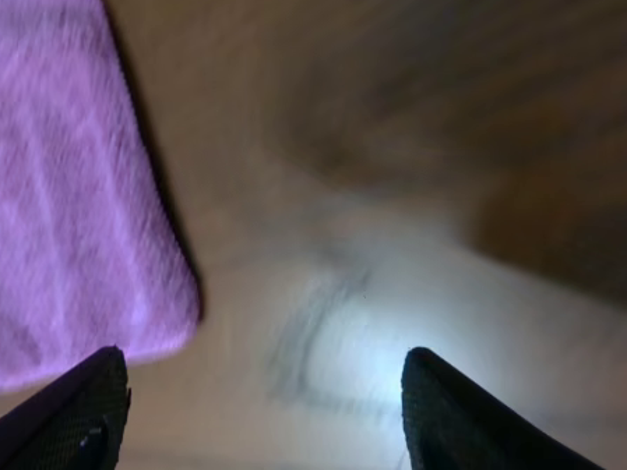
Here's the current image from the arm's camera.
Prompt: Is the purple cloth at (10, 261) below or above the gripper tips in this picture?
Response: above

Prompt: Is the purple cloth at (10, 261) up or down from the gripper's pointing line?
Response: down

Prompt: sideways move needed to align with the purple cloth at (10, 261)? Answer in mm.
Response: left: 117 mm

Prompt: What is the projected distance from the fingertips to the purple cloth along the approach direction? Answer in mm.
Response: 111 mm

